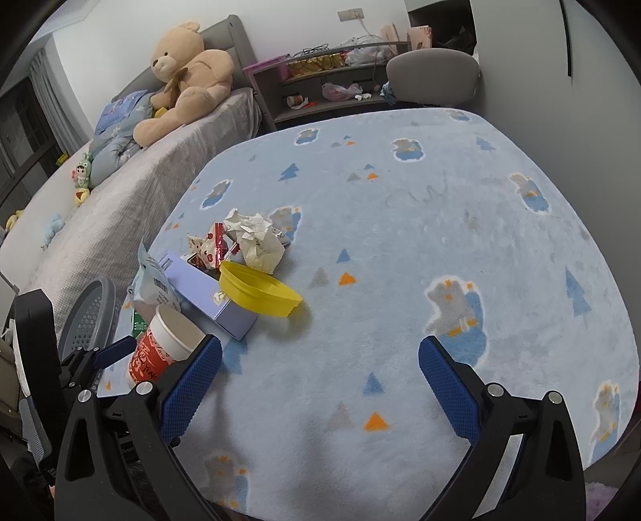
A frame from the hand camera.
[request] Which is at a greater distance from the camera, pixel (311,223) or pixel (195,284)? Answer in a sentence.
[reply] Between pixel (311,223) and pixel (195,284), the greater distance from the camera belongs to pixel (311,223).
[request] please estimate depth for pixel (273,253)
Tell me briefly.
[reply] The image puts pixel (273,253) at a depth of 240mm.
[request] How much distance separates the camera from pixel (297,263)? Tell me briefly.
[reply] From the viewpoint of this photo, pixel (297,263) is 260mm away.
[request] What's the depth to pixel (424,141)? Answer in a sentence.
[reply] Relative to the camera, pixel (424,141) sits at a depth of 360mm.
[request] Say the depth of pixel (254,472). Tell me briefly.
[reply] Judging by eye, pixel (254,472) is 139mm from the camera.
